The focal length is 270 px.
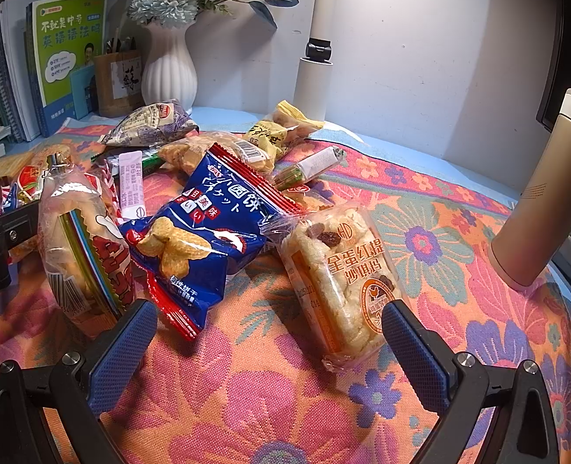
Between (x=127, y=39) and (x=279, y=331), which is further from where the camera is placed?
(x=127, y=39)

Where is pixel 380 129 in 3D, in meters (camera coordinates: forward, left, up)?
(0.417, -0.166, 0.174)

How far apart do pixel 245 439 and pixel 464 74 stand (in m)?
0.522

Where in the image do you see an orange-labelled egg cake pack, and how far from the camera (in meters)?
(340, 277), 0.128 meters

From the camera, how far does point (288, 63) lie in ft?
1.226

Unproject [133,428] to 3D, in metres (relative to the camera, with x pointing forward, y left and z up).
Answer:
(0.090, 0.072, -0.098)

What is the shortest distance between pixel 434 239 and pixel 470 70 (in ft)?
1.070

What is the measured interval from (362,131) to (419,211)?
0.750ft

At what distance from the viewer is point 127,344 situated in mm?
78

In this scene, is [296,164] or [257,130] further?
[257,130]

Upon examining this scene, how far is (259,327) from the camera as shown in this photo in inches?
5.82

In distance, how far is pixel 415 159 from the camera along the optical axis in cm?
39.1

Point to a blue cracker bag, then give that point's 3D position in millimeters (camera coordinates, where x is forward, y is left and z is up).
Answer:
[204,229], at (148, 46, 1)

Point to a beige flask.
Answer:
(554,194)

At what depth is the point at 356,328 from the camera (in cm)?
12.0

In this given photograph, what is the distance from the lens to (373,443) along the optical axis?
4.05 inches

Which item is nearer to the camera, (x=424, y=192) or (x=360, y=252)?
(x=360, y=252)

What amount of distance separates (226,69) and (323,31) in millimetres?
194

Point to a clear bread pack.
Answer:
(81, 251)

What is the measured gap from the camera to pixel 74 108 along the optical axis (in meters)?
0.358

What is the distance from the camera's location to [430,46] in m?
0.302
